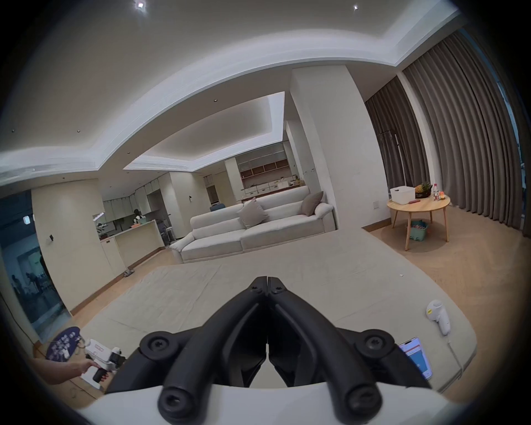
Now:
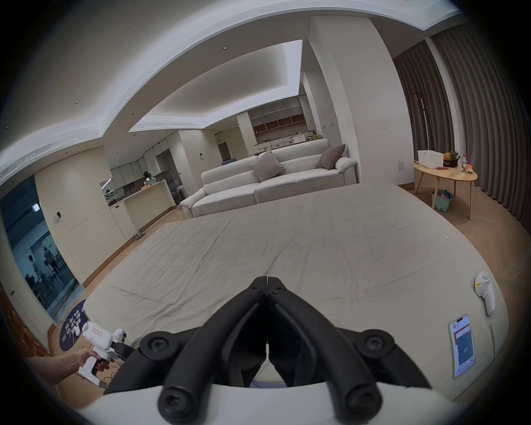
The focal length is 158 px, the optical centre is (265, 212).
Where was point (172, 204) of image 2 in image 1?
[161, 245]
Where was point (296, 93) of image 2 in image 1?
[280, 139]
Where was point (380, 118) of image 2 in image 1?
[354, 164]
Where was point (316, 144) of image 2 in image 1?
[297, 192]
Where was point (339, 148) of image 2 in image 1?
[317, 195]
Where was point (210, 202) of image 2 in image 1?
[199, 248]
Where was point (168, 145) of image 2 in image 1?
[159, 185]
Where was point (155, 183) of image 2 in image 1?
[146, 222]
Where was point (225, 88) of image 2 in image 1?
[215, 135]
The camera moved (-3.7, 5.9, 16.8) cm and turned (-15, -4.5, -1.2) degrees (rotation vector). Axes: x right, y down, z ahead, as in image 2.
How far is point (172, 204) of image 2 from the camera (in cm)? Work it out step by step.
In image 1: (161, 245)
Lens distortion: too large to triangulate
Depth by eye ≈ 437.5 cm
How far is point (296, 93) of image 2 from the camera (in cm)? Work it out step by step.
In image 1: (280, 139)
Lens distortion: too large to triangulate
Depth by eye ≈ 417.5 cm
